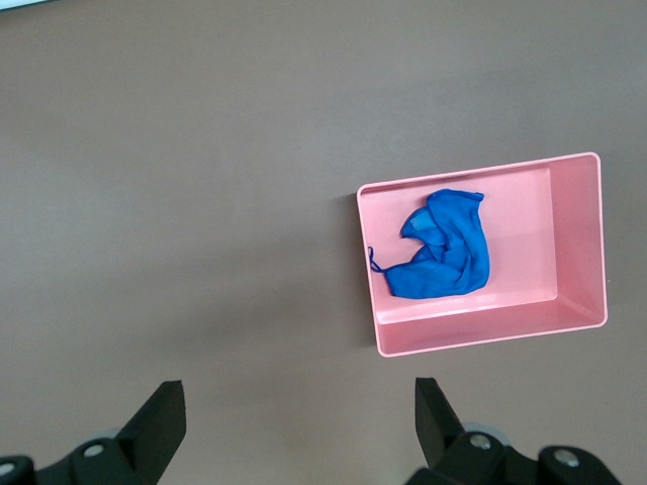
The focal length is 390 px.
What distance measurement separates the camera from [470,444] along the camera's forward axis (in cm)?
10.4

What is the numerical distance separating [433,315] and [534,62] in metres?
0.419

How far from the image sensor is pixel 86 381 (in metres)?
0.669

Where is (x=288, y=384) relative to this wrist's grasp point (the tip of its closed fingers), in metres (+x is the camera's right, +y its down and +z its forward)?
(-0.053, 0.180, 0.503)

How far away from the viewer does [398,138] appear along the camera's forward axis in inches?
23.64

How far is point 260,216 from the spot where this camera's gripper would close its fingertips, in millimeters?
478

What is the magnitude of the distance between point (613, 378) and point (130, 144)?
0.883m

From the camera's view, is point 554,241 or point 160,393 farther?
point 554,241

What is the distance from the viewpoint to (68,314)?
650mm

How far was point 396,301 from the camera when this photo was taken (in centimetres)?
64.4

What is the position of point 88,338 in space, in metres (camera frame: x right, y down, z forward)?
(-0.402, 0.161, 0.657)

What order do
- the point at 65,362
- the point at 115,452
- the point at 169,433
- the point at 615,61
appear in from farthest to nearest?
the point at 65,362 > the point at 615,61 > the point at 169,433 > the point at 115,452

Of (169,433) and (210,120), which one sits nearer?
(169,433)

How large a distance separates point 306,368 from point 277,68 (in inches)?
19.00

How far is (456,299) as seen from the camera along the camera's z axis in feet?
2.110

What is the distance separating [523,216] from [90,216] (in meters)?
0.691

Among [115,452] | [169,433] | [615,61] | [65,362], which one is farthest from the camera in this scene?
[65,362]

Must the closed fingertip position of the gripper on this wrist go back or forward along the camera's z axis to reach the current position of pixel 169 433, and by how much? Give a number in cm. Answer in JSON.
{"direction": "back", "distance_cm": 2.8}

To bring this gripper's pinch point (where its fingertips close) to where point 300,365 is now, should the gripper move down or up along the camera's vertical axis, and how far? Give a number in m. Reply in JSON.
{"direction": "down", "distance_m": 0.145}

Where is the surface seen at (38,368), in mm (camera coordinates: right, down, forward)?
(-494, 214, 666)

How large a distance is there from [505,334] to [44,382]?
76.3 cm

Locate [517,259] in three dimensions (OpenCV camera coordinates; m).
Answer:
(0.309, 0.024, 0.630)

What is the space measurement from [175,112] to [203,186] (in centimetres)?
11.9

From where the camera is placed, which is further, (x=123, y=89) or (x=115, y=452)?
(x=123, y=89)

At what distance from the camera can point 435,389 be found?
0.451 feet

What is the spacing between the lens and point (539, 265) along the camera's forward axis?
631 mm

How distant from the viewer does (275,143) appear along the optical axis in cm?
60.3
